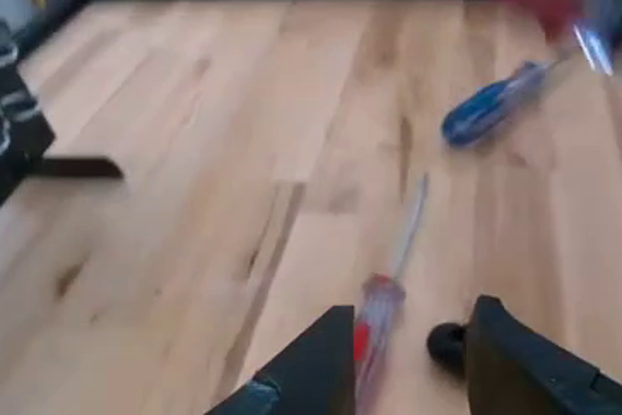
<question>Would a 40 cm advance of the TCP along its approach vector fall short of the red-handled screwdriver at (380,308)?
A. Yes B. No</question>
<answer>B</answer>
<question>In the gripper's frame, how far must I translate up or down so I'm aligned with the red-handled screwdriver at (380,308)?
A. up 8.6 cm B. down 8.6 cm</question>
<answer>B</answer>
